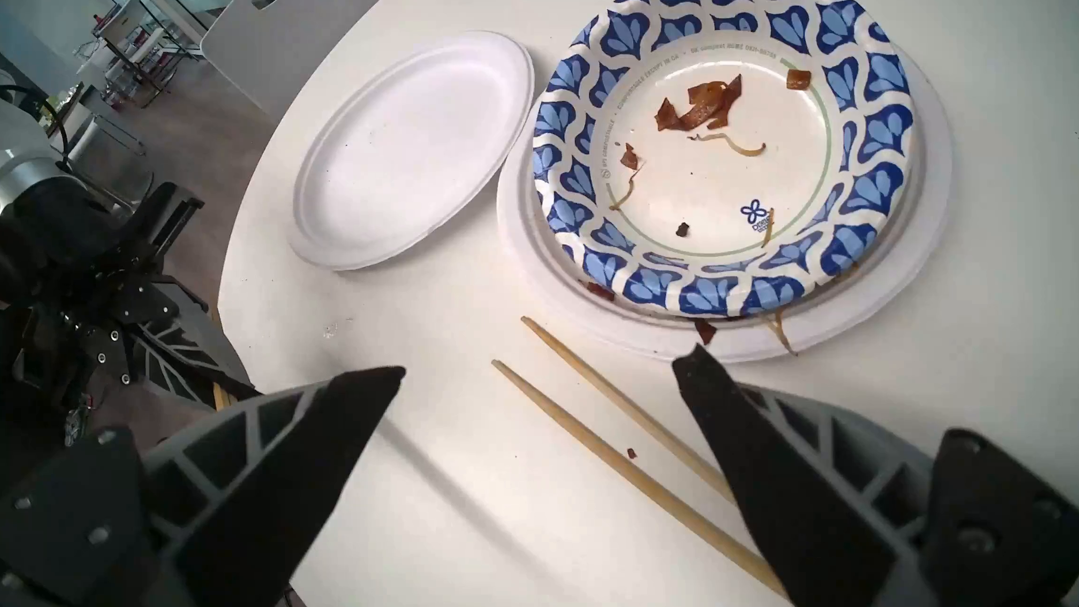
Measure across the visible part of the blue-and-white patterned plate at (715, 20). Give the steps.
True size ≈ 17.7 cm
Opposite edges: (533, 138), (910, 138)
Size in the image = 910 − 533 = 377 px
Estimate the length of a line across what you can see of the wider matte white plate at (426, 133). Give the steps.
True size ≈ 25.2 cm
Opposite edges: (291, 243), (528, 55)
Size in the image = √((528 − 291)² + (243 − 55)²) = 303 px
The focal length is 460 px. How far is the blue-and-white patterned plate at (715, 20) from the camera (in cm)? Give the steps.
Distance from the camera = focal length × true size ÷ size in the image = 460 × 17.7 ÷ 377 = 21.6 cm
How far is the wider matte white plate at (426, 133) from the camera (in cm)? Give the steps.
Distance from the camera = focal length × true size ÷ size in the image = 460 × 25.2 ÷ 303 = 38.3 cm
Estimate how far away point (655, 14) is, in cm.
24.1
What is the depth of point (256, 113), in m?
2.562
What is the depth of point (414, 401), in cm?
27.3
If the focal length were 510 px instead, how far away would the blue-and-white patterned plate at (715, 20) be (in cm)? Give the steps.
Distance from the camera = focal length × true size ÷ size in the image = 510 × 17.7 ÷ 377 = 23.9 cm
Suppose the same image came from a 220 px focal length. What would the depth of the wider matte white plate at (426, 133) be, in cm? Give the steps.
Distance from the camera = focal length × true size ÷ size in the image = 220 × 25.2 ÷ 303 = 18.3 cm
